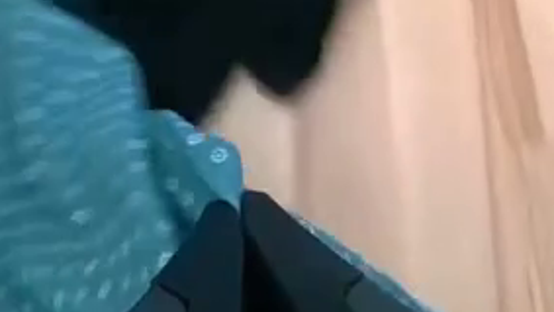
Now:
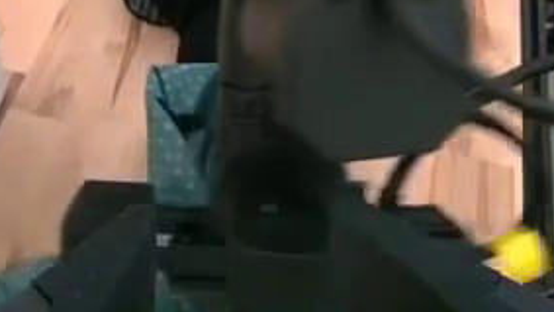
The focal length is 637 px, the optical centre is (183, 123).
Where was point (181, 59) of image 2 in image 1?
hidden
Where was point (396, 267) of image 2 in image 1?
on the gripper
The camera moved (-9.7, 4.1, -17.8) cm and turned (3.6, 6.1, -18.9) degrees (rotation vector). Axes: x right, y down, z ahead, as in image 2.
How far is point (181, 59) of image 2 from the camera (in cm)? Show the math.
In image 1: hidden, so can't triangulate
Depth ≈ 47.0 cm
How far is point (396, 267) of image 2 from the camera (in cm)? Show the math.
In image 1: it moves with the camera, so can't triangulate
Depth ≈ 7.9 cm
